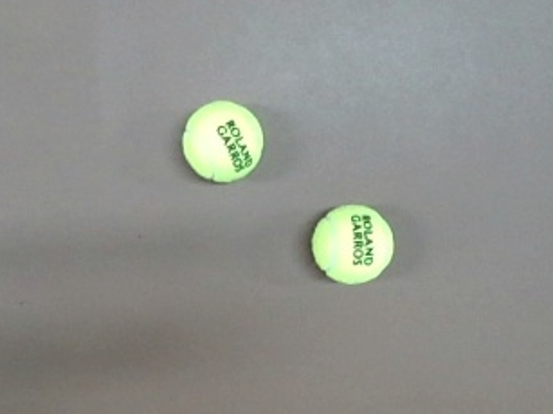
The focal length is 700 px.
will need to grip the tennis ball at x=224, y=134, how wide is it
2.6 inches
